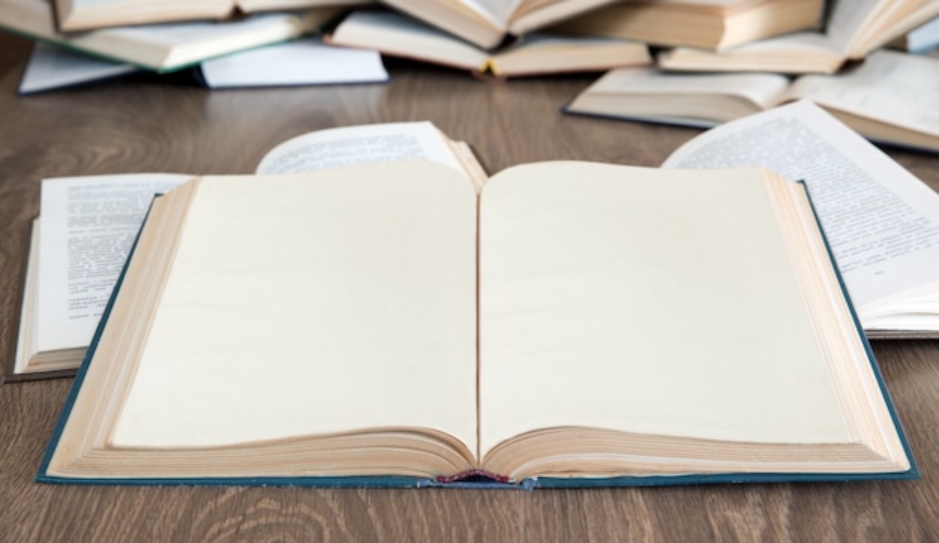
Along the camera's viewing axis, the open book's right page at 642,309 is 0.61 metres out.
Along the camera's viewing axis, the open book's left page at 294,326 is 0.60 metres out.
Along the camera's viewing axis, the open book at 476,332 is 0.60 metres out.
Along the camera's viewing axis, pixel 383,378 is 0.57 metres out.
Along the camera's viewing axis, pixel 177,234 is 0.66 metres out.
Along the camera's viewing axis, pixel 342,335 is 0.60 metres out.
